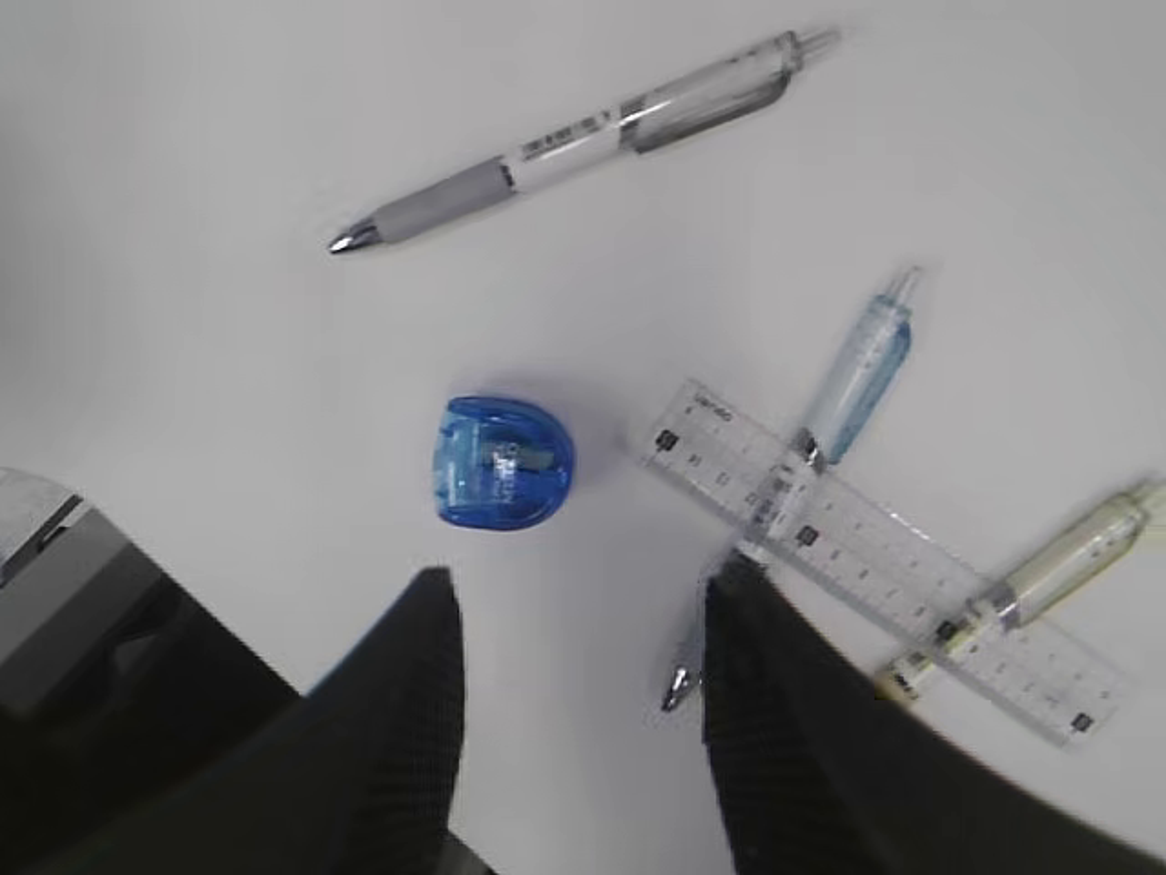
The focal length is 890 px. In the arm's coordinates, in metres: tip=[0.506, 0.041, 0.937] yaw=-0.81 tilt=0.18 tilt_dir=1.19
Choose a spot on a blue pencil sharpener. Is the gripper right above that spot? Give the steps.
Blue pencil sharpener: at (505, 465)
Going straight down, the gripper lands at: (606, 361)
Gap right in the image ≈ -0.028 m
Gap up in the image ≈ -0.026 m
Image right, in the arm's axes = (cos(yaw), sin(yaw)) = (cos(-0.81), sin(-0.81)) = (0.689, -0.724)
Image up, in the arm's axes = (-sin(yaw), cos(yaw)) = (0.724, 0.689)
Move = gap right * image right + gap up * image up = -0.028 * (0.689, -0.724) + (-0.026) * (0.724, 0.689) = (-0.038, 0.002) m
New position = tip + move = (0.506, 0.041) + (-0.038, 0.002) = (0.468, 0.043) m
Length of the move = sqrt((-0.038)^2 + 0.002^2) = 0.038 m
Lined up (within 0.02 m)? 0.038 >= 0.02, so no
